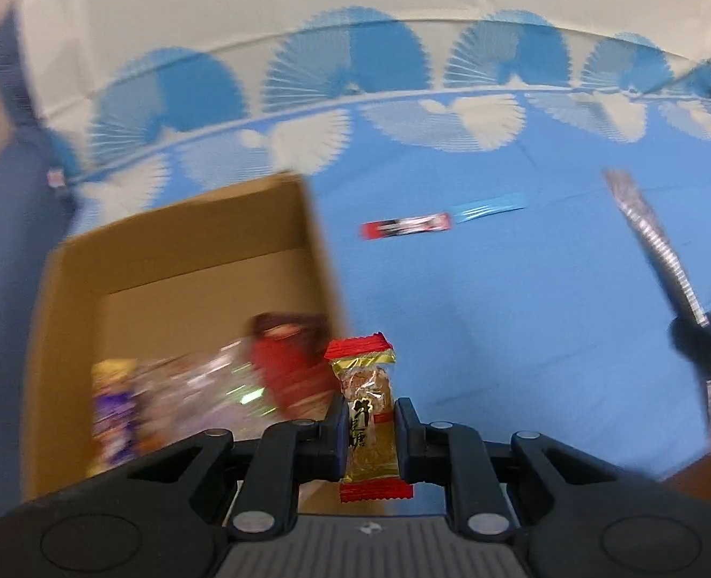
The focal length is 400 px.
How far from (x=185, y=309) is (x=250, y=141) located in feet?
1.03

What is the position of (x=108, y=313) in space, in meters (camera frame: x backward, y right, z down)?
(-0.411, -0.295, 0.026)

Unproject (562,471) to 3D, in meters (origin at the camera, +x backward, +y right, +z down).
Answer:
(-0.079, 0.049, 0.043)

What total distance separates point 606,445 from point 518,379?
119 mm

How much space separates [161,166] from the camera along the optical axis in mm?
580

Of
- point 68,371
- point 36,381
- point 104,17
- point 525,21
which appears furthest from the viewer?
point 525,21

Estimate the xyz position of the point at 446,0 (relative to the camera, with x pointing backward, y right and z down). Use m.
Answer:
(-0.508, 0.139, -0.467)

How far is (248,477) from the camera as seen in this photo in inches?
2.87

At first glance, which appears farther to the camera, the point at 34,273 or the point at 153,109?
the point at 153,109

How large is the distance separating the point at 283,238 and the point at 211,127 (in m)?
0.31

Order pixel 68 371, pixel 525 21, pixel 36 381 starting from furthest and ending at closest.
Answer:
pixel 525 21, pixel 68 371, pixel 36 381

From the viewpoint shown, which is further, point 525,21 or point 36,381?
point 525,21

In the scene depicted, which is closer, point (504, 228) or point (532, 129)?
point (504, 228)

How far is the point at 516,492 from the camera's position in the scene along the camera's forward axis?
8.2 cm

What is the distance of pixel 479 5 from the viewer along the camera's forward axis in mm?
517

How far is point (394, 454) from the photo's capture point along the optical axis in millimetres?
136

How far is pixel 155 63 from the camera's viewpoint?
1.576 feet

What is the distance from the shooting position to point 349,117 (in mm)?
600

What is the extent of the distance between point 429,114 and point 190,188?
0.39m

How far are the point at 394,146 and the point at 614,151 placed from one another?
37.2 centimetres

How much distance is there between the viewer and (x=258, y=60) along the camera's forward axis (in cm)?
52.8

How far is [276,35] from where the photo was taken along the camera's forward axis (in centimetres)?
50.6

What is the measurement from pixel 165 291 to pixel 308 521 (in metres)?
0.42
